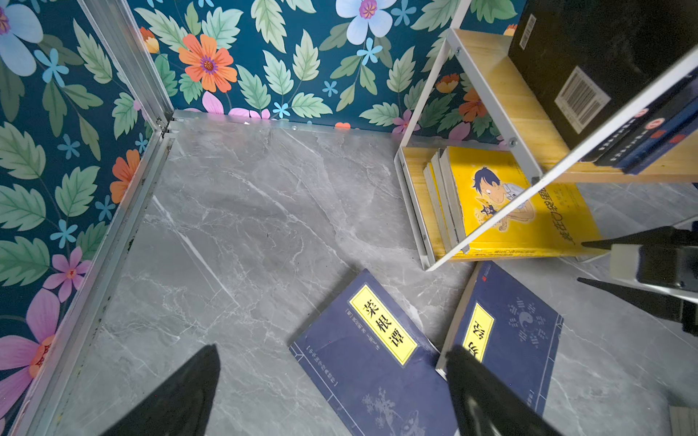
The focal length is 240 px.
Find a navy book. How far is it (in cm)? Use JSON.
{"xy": [364, 353], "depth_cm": 28.5}
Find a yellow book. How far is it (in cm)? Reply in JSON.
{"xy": [549, 226], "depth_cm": 33.3}
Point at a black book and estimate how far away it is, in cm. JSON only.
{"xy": [590, 50], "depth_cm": 17.3}
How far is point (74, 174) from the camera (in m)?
0.319
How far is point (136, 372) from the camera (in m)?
0.258
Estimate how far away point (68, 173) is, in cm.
31.2
